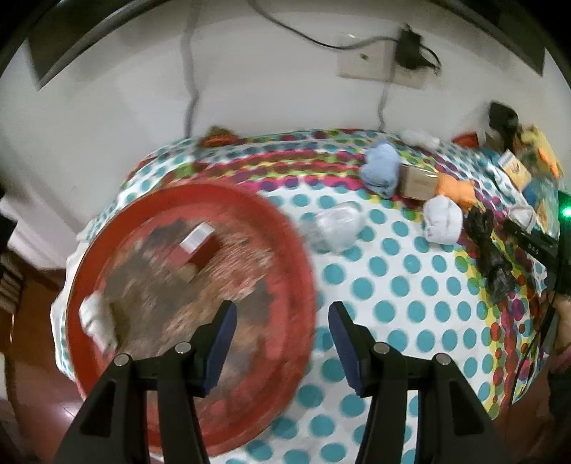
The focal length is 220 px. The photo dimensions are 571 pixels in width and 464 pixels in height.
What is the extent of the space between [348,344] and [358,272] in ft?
0.501

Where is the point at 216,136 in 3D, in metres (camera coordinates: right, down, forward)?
(-0.123, -0.207, 0.365)

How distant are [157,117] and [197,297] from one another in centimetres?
35.7

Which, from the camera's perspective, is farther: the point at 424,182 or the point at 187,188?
the point at 187,188

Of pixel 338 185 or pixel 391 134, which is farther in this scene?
pixel 391 134

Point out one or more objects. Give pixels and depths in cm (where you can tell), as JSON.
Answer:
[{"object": "red box", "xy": [194, 250], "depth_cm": 22.0}, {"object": "round red tray", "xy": [303, 271], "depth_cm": 18.9}, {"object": "clear bag", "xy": [335, 225]}, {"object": "white sock roll", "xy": [94, 321]}]

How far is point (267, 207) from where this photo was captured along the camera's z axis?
23.1 centimetres

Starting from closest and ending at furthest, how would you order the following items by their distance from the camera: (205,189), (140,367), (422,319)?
(140,367), (422,319), (205,189)

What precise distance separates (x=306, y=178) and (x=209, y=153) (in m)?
0.193

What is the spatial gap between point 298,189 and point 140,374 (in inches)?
10.95

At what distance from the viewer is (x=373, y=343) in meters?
0.078

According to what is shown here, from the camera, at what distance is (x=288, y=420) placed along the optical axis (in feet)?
0.497

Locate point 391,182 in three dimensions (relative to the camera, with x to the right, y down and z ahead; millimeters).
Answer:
(142, -83, 250)

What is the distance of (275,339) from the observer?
19.4 cm

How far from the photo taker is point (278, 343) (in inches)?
7.54

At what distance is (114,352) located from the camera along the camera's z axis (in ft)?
0.611

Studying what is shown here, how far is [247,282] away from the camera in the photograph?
0.227 meters

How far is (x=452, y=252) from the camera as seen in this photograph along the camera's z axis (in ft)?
0.731
